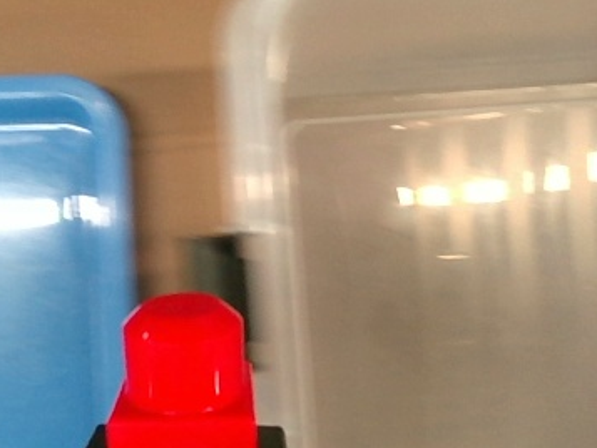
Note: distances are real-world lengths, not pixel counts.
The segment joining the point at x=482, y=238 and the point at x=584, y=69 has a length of 5.1 in.
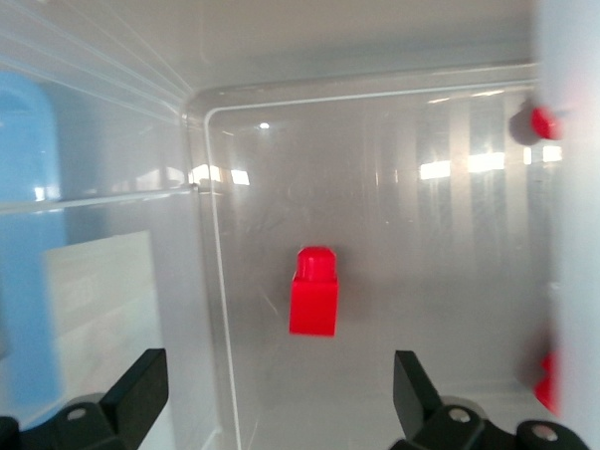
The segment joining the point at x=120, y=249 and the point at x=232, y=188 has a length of 3.9 in.
